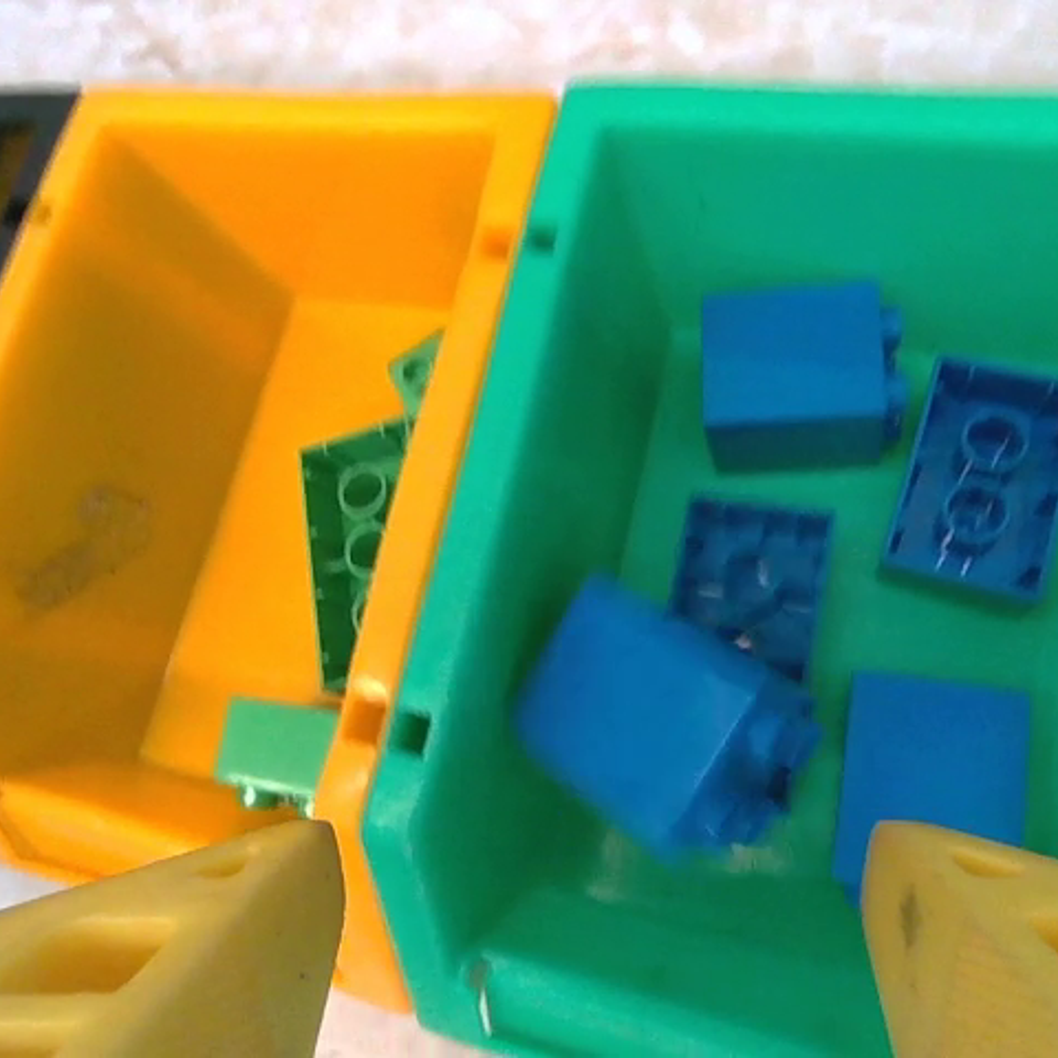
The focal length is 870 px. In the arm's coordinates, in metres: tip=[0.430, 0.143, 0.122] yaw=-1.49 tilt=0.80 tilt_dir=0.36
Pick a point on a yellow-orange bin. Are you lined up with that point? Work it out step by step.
Yellow-orange bin: pixel (223, 270)
Where the gripper would land if lowered straight down: (691, 849)
Error right in the picture ≈ -0.127 m
Error up in the picture ≈ 0.150 m
Picture right, in the arm's axes = (cos(yaw), sin(yaw)) = (cos(-1.49), sin(-1.49)) = (0.081, -0.997)
Picture up, in the arm's axes = (-sin(yaw), cos(yaw)) = (0.997, 0.081)
Move = error right × picture right + error up × picture up = -0.127 × (0.081, -0.997) + 0.150 × (0.997, 0.081) = (0.139, 0.139) m
Target = tip + move = (0.430, 0.143) + (0.139, 0.139) = (0.569, 0.282) m
Distance to move = √(0.139² + 0.139²) = 0.197 m
Lined up (within 0.02 m)? 0.197 ≥ 0.02, so no
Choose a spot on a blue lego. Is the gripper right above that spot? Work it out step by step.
Blue lego: pixel (664, 726)
Where the gripper would land if lowered straight down: (691, 849)
Error right in the picture ≈ -0.004 m
Error up in the picture ≈ 0.020 m
Picture right, in the arm's axes = (cos(yaw), sin(yaw)) = (cos(-1.49), sin(-1.49)) = (0.081, -0.997)
Picture up, in the arm's axes = (-sin(yaw), cos(yaw)) = (0.997, 0.081)
Move = error right × picture right + error up × picture up = -0.004 × (0.081, -0.997) + 0.020 × (0.997, 0.081) = (0.020, 0.006) m
Target = tip + move = (0.430, 0.143) + (0.020, 0.006) = (0.450, 0.149) m
Distance to move = √(0.020² + 0.006²) = 0.021 m
Lined up (within 0.02 m)? 0.021 ≥ 0.02, so no
